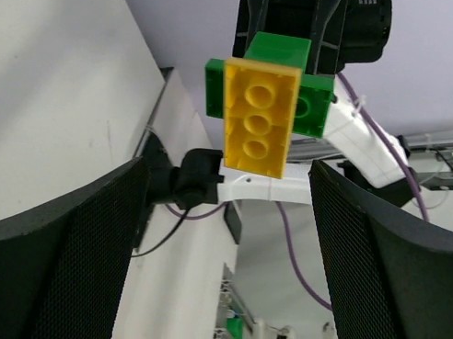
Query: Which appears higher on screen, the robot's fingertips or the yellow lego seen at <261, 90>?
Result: The yellow lego seen at <261, 90>.
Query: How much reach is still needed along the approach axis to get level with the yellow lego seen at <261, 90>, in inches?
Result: About 1.2 in.
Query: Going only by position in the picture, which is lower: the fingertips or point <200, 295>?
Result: Point <200, 295>.
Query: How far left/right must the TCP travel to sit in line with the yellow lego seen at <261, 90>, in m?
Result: Right 0.015 m.
